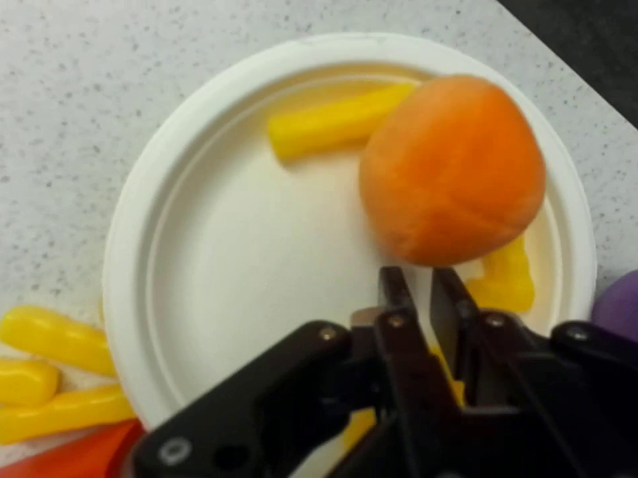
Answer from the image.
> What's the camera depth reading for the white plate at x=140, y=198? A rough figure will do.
156 mm
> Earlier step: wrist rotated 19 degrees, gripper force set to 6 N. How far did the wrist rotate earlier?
19 degrees
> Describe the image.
A black gripper reaches over a white plate with a round orange object and yellow pieces, with more yellow pieces and a red object beside it on a speckled surface.
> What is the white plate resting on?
a speckled light countertop
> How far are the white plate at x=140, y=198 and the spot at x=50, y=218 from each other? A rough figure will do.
35 mm
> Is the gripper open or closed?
nearly closed
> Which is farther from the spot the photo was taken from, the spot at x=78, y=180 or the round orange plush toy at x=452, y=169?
The spot at x=78, y=180
